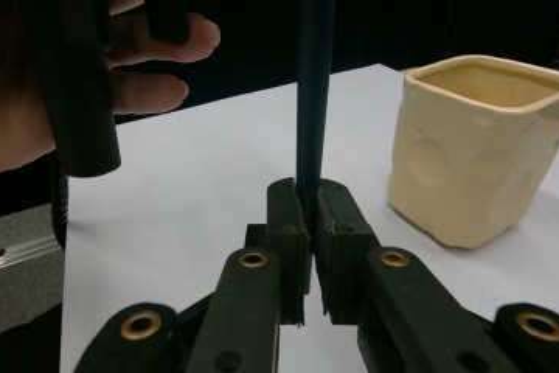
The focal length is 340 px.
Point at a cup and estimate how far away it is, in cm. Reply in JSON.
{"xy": [488, 106], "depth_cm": 17.5}
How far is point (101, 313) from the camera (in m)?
0.218
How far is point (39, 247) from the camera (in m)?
1.242
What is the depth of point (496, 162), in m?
0.189
